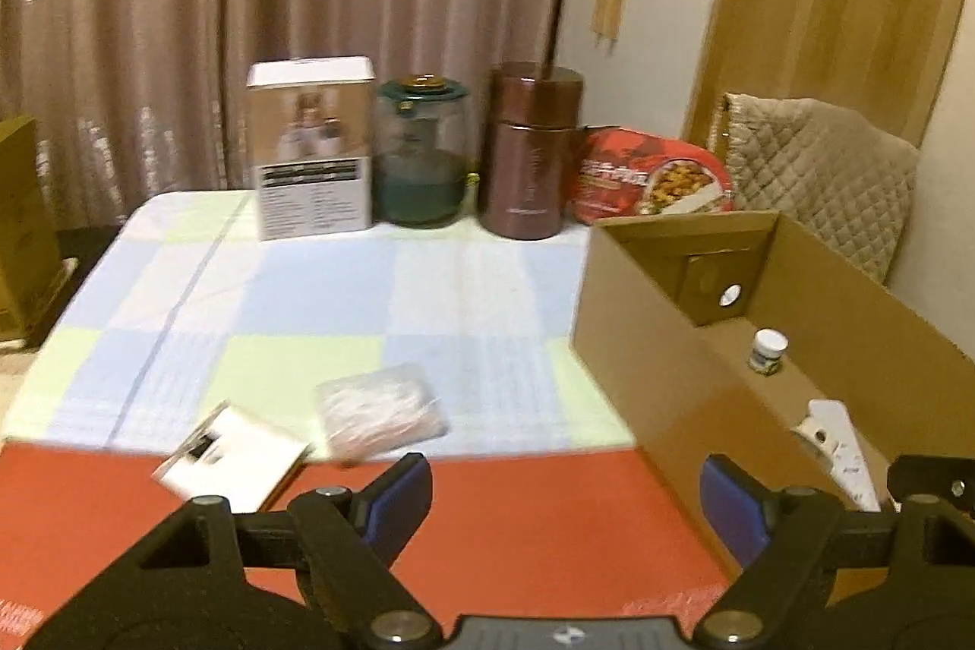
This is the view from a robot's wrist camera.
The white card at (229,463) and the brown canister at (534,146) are forty-four centimetres apart.
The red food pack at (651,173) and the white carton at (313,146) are forty centimetres apart.
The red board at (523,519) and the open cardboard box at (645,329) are fifteen centimetres apart.
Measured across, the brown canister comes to eleven centimetres.
